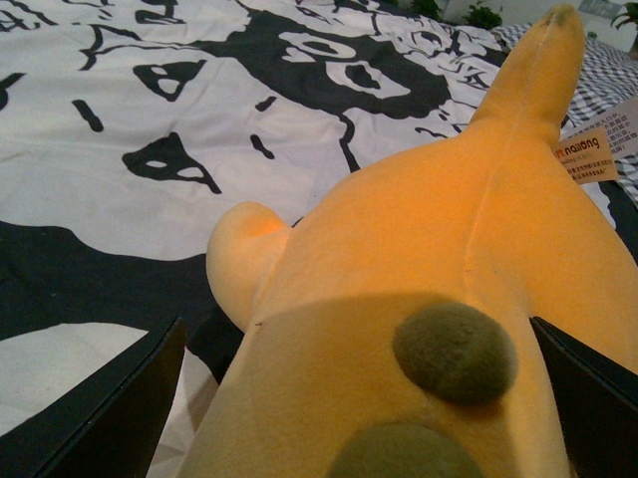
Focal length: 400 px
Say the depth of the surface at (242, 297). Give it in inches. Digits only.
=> 5.7
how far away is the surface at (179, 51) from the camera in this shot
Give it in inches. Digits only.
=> 17.9
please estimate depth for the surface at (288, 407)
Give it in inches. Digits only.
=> 2.8
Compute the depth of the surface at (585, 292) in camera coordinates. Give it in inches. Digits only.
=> 4.5
